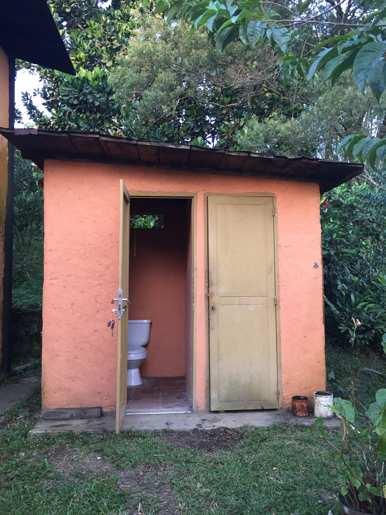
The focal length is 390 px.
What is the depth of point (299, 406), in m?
4.074
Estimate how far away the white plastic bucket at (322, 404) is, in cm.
401.2
